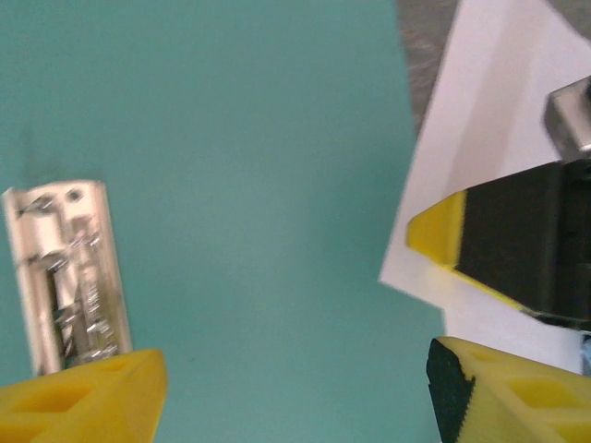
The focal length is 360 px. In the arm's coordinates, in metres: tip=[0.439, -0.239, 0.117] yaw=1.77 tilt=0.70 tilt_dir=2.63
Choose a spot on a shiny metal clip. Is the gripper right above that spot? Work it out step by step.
Shiny metal clip: pixel (58, 221)
Going straight down, the gripper lands at: (202, 303)
Offset right in the image ≈ -0.063 m
Offset up in the image ≈ 0.040 m
Image right, in the arm's axes = (cos(yaw), sin(yaw)) = (cos(1.77), sin(1.77)) = (-0.198, 0.980)
Image up, in the arm's axes = (-sin(yaw), cos(yaw)) = (-0.980, -0.198)
Move = offset right * image right + offset up * image up = -0.063 * (-0.198, 0.980) + 0.040 * (-0.980, -0.198) = (-0.027, -0.070) m
Goal = tip + move = (0.439, -0.239) + (-0.027, -0.070) = (0.412, -0.309) m
Length of the move = sqrt((-0.027)^2 + (-0.070)^2) = 0.075 m
Lined up (within 0.02 m)? 0.075 >= 0.02, so no
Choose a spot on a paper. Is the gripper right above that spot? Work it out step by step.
Paper: pixel (513, 51)
Going straight down, the gripper lands at: (202, 303)
Offset right in the image ≈ 0.261 m
Offset up in the image ≈ 0.190 m
Image right, in the arm's axes = (cos(yaw), sin(yaw)) = (cos(1.77), sin(1.77)) = (-0.198, 0.980)
Image up, in the arm's axes = (-sin(yaw), cos(yaw)) = (-0.980, -0.198)
Move = offset right * image right + offset up * image up = 0.261 * (-0.198, 0.980) + 0.190 * (-0.980, -0.198) = (-0.238, 0.218) m
Goal = tip + move = (0.439, -0.239) + (-0.238, 0.218) = (0.201, -0.021) m
Length of the move = sqrt((-0.238)^2 + 0.218^2) = 0.323 m
Lined up (within 0.02 m)? 0.323 >= 0.02, so no
